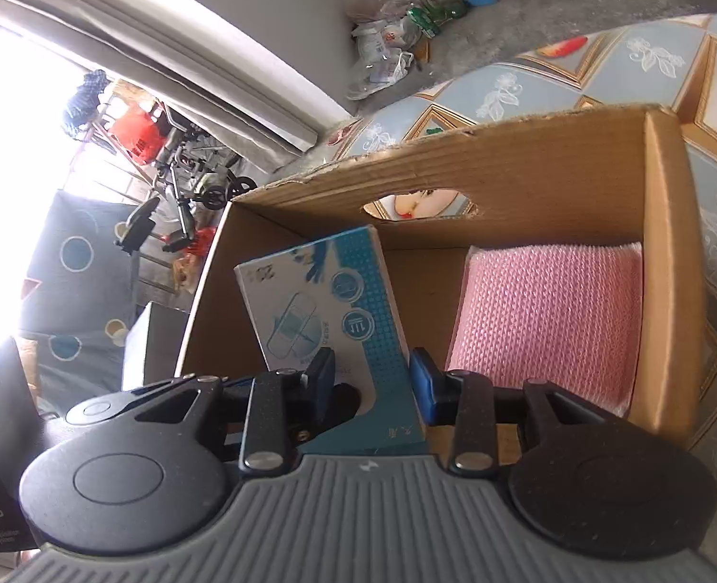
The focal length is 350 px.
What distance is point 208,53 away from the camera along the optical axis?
106.3 cm

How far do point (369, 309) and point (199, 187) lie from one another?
2026 mm

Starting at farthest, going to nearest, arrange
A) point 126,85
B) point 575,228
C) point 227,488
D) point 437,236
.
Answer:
point 126,85
point 437,236
point 575,228
point 227,488

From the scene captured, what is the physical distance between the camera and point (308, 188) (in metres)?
0.229

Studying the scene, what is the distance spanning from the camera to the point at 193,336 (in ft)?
0.809

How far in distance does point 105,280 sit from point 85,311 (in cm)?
24.1

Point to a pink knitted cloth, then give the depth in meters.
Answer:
(545, 316), 0.166 meters

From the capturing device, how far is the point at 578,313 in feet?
0.502

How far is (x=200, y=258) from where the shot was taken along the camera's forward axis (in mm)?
1997

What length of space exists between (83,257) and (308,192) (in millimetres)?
2243

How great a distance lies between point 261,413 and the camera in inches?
2.94

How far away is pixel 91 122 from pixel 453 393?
239.9 cm

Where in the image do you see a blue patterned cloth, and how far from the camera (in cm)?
[531, 92], 25.5 cm

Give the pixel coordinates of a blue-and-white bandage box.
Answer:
[317, 307]

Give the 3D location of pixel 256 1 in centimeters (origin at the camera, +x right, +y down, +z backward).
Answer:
(-40.1, -108.8, -98.0)

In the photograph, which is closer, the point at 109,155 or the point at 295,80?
the point at 295,80

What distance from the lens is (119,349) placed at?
1892 mm

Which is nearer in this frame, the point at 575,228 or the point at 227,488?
the point at 227,488

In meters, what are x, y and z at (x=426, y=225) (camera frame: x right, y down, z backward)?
(0.046, -0.045, -0.236)

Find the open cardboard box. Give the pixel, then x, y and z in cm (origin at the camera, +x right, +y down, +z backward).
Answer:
[507,173], at (7.1, -5.6, -15.3)

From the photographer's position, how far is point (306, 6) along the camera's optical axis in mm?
1148
